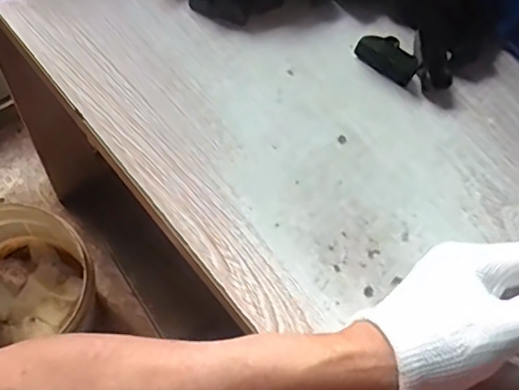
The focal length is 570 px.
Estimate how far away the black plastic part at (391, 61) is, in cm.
42.2
